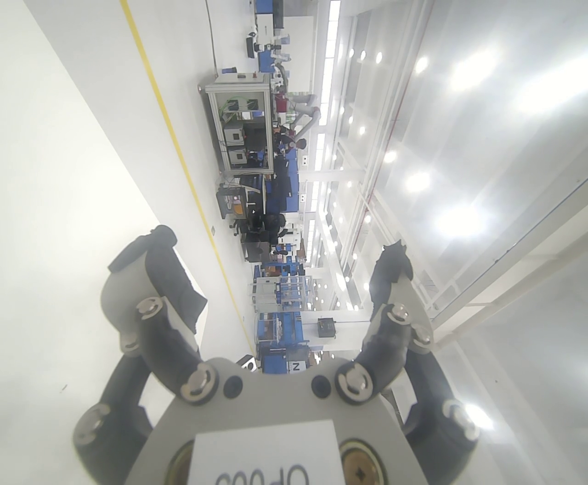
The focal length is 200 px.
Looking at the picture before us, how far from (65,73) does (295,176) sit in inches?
139.06

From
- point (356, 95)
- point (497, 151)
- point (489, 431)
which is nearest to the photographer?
point (497, 151)

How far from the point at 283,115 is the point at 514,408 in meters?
6.225

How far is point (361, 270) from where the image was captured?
7.066 m

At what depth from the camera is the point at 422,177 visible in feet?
15.014

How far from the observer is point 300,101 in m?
3.434

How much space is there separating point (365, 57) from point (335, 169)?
2.820m

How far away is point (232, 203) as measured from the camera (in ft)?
10.844

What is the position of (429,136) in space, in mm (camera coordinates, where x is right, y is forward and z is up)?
(3059, 4279, 2190)

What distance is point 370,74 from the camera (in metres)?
5.247

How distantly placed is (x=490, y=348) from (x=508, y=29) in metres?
5.177

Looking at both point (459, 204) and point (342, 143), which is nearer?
point (459, 204)

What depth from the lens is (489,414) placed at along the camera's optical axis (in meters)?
3.809

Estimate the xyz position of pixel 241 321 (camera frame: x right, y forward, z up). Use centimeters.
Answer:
(-90.1, 450.4, -176.6)

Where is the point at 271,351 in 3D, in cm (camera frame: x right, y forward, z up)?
(-35.0, 620.6, -333.6)

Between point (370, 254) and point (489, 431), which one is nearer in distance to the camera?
point (489, 431)

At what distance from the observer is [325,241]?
7092 mm

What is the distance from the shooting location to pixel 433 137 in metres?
4.178

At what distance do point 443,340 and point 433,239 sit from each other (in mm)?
2467

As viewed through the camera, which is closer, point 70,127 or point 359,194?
point 70,127

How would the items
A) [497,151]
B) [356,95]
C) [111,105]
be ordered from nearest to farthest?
[111,105] → [497,151] → [356,95]

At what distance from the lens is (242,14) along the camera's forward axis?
4441 millimetres

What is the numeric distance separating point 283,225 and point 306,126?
6.421 feet
